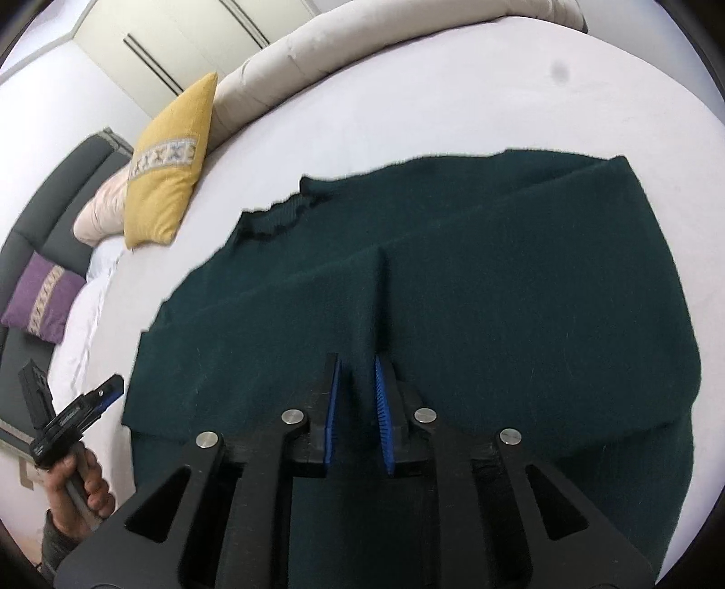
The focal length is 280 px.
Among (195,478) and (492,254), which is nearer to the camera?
(195,478)

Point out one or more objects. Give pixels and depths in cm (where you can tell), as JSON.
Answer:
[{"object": "white bed sheet", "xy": [453, 91], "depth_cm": 21.8}, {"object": "purple pillow", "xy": [41, 298]}, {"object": "dark green knitted garment", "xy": [453, 295], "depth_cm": 12.8}, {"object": "dark sofa", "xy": [68, 190]}]

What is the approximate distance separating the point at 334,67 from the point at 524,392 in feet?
2.10

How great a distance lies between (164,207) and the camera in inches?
17.56

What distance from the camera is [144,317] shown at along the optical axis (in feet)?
1.13

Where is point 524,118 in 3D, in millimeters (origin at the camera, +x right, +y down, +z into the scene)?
(131, -137, 158)

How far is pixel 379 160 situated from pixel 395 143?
2.4 cm

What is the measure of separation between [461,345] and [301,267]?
0.429ft

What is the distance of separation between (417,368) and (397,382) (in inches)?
0.87

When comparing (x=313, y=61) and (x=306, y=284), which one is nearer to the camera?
(x=306, y=284)

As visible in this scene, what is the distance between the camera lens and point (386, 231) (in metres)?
0.18

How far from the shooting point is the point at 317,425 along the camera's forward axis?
0.08 meters

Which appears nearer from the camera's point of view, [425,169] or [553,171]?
[553,171]

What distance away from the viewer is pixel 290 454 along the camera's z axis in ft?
0.23

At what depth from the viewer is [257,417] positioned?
0.15 meters

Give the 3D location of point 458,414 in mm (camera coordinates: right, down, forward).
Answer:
(41, 49, 101)

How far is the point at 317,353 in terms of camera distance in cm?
15.0

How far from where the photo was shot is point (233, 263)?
0.26 metres
